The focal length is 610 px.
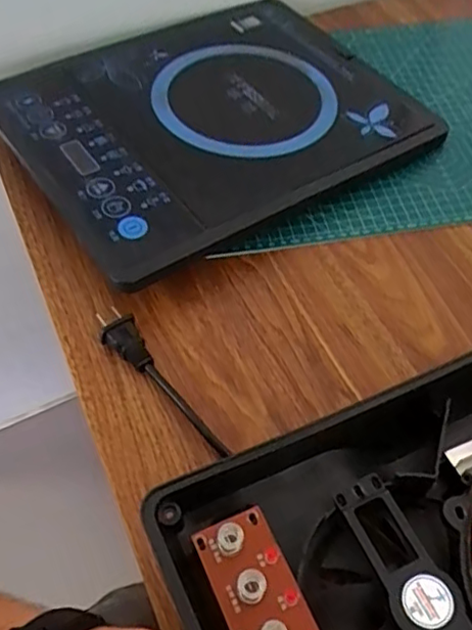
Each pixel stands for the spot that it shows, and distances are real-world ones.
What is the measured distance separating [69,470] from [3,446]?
15.7cm

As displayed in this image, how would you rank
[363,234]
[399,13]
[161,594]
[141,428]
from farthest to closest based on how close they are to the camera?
[399,13] → [363,234] → [141,428] → [161,594]

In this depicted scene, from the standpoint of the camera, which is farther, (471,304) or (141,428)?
(471,304)

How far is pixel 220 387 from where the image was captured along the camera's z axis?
16.68 inches

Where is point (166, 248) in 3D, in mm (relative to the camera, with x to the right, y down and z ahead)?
(-52, -49, 455)

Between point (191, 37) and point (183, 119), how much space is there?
0.154 metres

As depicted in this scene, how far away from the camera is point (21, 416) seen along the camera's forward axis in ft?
3.990

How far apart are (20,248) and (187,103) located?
50.1 centimetres

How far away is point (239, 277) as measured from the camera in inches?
19.10

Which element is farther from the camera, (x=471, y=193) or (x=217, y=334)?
(x=471, y=193)

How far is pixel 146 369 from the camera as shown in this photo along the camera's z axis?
424 mm

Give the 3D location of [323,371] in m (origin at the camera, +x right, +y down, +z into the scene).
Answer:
(0.062, 0.040, 0.434)

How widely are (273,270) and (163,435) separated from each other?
6.31 inches

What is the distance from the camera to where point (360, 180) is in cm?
53.1

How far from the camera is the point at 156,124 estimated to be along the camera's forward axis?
540 millimetres

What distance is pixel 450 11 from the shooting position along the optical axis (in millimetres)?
719

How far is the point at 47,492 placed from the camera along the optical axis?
132.1cm

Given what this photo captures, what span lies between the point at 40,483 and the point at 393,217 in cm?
105.5

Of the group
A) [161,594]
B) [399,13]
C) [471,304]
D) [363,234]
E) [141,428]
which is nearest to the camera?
[161,594]

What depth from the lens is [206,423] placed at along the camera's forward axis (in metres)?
0.411

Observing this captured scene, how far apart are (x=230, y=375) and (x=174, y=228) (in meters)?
0.119

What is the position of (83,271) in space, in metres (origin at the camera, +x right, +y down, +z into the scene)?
(-0.118, -0.034, 0.479)

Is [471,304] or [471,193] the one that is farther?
[471,193]
